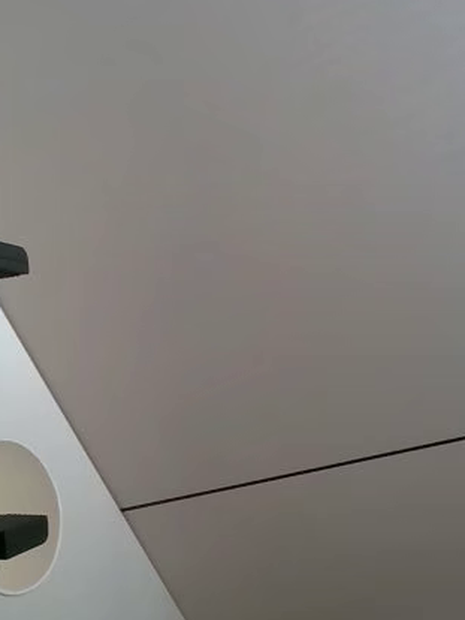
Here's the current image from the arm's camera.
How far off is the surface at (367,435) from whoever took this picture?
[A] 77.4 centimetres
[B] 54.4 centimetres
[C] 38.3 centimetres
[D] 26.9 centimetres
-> [B] 54.4 centimetres
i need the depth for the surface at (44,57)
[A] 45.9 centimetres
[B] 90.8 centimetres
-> [A] 45.9 centimetres
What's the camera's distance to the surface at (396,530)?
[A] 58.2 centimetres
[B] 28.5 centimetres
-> [A] 58.2 centimetres
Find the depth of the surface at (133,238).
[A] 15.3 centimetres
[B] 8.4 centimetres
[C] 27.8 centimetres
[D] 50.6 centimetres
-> [D] 50.6 centimetres
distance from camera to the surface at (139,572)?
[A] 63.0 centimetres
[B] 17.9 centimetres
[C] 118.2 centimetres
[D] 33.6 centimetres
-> [A] 63.0 centimetres
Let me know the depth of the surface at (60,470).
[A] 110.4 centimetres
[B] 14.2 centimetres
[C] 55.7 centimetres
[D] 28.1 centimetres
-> [C] 55.7 centimetres
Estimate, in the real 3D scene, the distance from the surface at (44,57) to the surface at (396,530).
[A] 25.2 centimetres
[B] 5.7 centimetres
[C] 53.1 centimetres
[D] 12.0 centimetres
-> [C] 53.1 centimetres
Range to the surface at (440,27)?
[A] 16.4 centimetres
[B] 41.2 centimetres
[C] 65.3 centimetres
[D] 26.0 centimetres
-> [B] 41.2 centimetres
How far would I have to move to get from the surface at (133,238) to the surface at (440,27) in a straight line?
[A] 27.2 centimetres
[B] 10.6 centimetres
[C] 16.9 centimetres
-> [A] 27.2 centimetres
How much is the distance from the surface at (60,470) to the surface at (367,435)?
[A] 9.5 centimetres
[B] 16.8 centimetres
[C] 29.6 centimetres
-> [C] 29.6 centimetres
